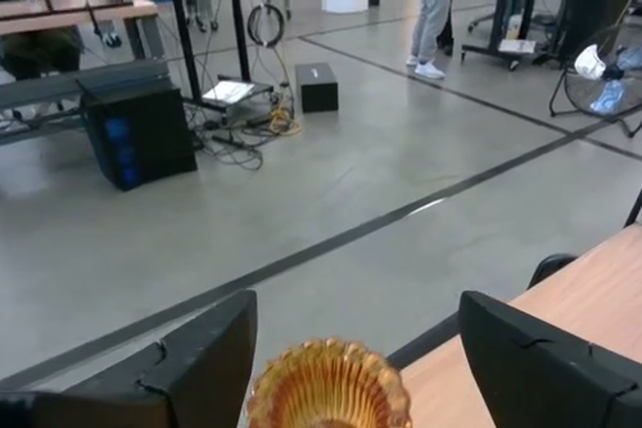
distance camera to the end amber holder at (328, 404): 11cm
hand-cam up/down offset from the gripper's centerline to the end amber holder: 2cm down
